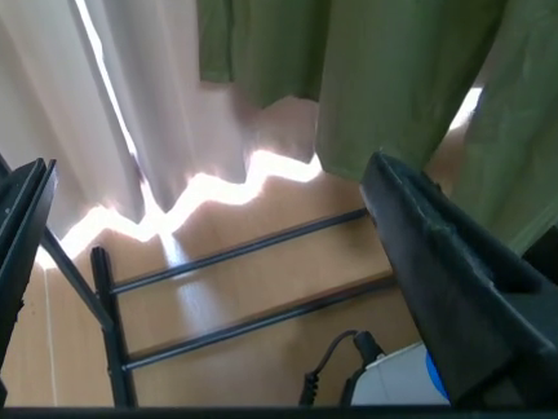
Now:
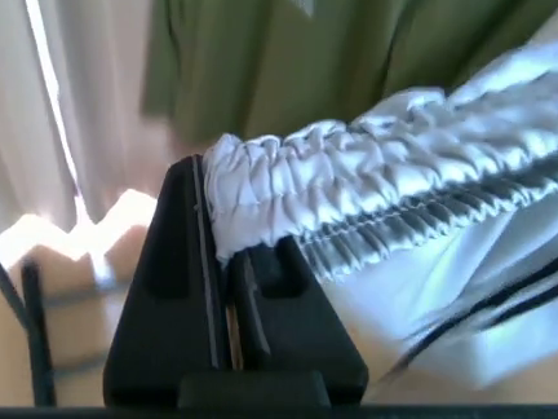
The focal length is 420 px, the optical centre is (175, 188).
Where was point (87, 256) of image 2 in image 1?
[156, 238]
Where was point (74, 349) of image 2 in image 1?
[150, 336]
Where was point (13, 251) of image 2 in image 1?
[82, 241]
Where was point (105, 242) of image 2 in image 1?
[175, 222]
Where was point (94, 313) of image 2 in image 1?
[171, 297]
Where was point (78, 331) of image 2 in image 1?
[153, 319]
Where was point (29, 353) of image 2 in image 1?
[104, 344]
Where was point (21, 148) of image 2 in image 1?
[76, 129]
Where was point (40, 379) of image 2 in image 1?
[117, 370]
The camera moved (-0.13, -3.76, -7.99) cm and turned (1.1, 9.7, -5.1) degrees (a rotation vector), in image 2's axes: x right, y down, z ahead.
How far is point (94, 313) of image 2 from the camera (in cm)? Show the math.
Same point in image 1: (171, 297)
Lens distortion: small
With the camera's turn undone = (171, 297) rotated by (-1.1, -9.7, 5.1) degrees = (89, 304)
Shift in y = 304 − 313 = -9 px, too small to triangulate
Estimated depth ≈ 95.7 cm
